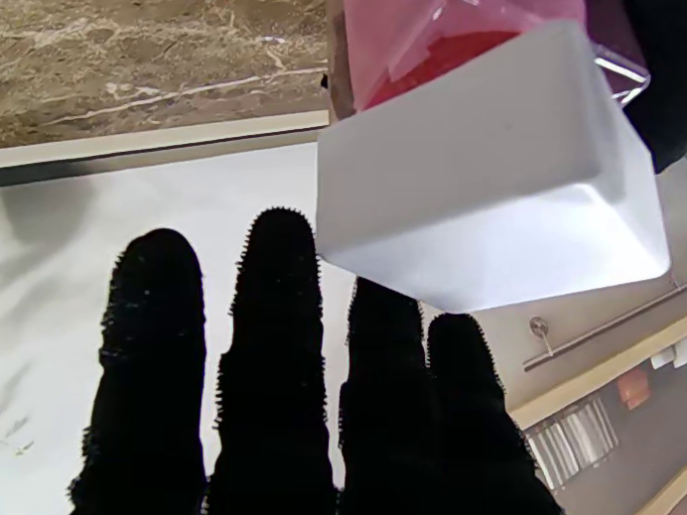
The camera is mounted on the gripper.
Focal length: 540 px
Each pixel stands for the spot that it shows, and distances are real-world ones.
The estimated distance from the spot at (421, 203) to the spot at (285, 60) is 0.432 m.
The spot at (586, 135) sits 0.082 m from the camera.
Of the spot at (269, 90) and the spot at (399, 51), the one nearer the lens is the spot at (399, 51).
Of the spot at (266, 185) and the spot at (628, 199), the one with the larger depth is the spot at (266, 185).
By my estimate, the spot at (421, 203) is 0.097 m from the camera.
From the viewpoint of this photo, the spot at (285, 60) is 0.492 m away.
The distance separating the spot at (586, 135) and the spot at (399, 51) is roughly 0.048 m.
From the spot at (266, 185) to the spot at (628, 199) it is 0.616 m.
